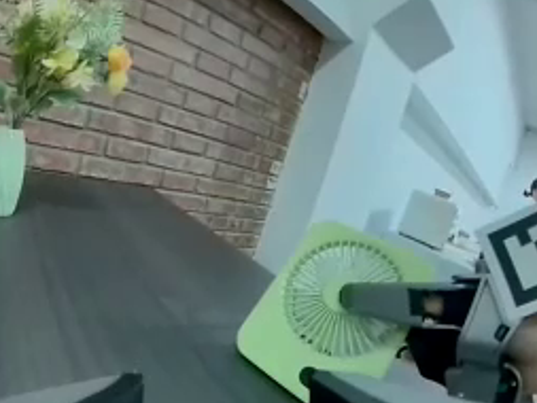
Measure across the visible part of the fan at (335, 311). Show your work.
True size: about 12.9 cm
Endpoints: (281, 273), (396, 353)
Size in the image = sqrt((396 - 281)^2 + (353 - 273)^2) = 140 px
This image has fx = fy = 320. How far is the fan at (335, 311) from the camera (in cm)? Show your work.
Depth = focal length * true size / size in the image = 320 * 12.9 / 140 = 29.5 cm
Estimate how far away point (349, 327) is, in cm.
26.5
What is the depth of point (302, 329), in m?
0.281
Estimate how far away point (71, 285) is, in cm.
31.6
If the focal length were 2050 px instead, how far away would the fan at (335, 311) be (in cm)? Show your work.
Depth = focal length * true size / size in the image = 2050 * 12.9 / 140 = 188.9 cm
